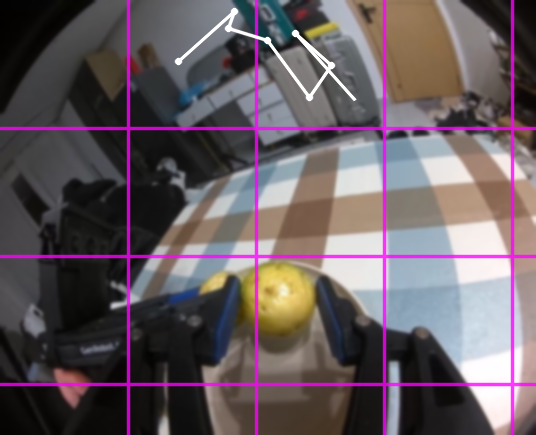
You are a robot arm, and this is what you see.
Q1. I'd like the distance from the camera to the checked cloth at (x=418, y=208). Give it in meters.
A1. 0.183 metres

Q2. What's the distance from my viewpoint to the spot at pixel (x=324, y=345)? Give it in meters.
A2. 0.139 metres

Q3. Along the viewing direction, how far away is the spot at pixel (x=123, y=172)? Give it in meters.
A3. 2.149 metres

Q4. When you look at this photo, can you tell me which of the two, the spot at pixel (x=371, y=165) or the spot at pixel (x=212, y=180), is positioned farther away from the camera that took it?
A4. the spot at pixel (x=212, y=180)

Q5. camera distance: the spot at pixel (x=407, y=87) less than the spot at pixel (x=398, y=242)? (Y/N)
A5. N

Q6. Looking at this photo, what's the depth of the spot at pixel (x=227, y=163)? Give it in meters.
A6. 2.080 metres

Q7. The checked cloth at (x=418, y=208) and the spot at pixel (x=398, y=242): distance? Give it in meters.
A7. 0.052 metres

